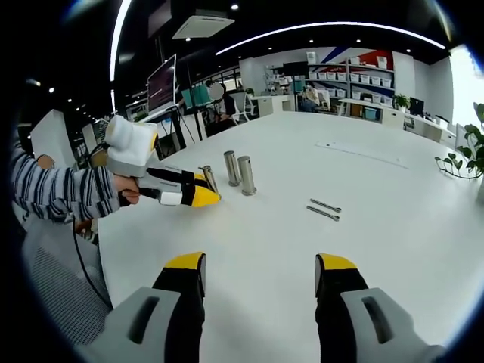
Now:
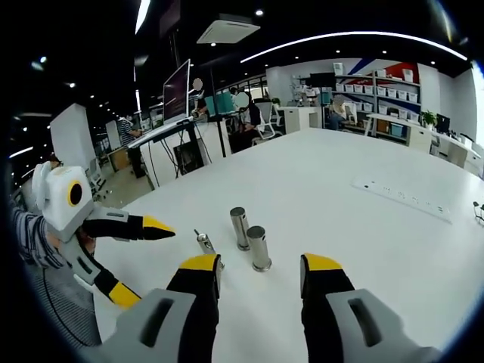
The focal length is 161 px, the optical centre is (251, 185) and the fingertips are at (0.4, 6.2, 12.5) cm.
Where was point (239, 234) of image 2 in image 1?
[231, 175]
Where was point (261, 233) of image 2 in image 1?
[246, 158]
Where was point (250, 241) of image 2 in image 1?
[240, 173]
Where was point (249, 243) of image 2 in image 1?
[239, 178]
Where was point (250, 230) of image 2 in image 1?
[239, 159]
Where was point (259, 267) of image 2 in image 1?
[247, 191]
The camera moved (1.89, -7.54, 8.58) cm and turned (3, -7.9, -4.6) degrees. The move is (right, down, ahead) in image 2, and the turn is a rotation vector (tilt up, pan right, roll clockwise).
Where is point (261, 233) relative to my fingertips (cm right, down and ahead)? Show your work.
In image 1: (246, 158)
Lens distortion: small
Without the rotation = (246, 158) rotated by (-3, 7.9, 4.6) degrees = (270, 167)
Disparity in y = 167 - 233 = -66 px
Pixels from centre = 167 - 185 = -18 px
Depth = (focal length * move down - pixels from centre * move ahead) / disparity = (161 * (-7.54) - (-18) * 8.58) / (-66) = (-1213.94 - (-154.44)) / (-66) = -1059.5 / (-66) = 16.1 cm
Right of the camera ≈ 1.0 cm
Down from the camera ≈ 5.0 cm
From the fingertips = (right, down, depth) - fingertips = (1.0, 5.0, 16.1) - (0.4, 6.2, 12.5) = (0.6, -1.2, 3.6) cm
Between the fingers? no
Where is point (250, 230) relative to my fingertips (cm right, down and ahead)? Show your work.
In image 1: (239, 159)
Lens distortion: small
Without the rotation = (239, 159) rotated by (-3, 7.9, 4.6) degrees = (263, 168)
Disparity in y = 168 - 230 = -62 px
Pixels from centre = 168 - 185 = -17 px
Depth = (focal length * move down - pixels from centre * move ahead) / disparity = (161 * (-7.54) - (-17) * 8.58) / (-62) = (-1213.94 - (-145.86)) / (-62) = -1068.08 / (-62) = 17.2 cm
Right of the camera ≈ -0.1 cm
Down from the camera ≈ 5.0 cm
From the fingertips = (right, down, depth) - fingertips = (-0.1, 5.0, 17.2) - (0.4, 6.2, 12.5) = (-0.5, -1.2, 4.7) cm
Between the fingers? no
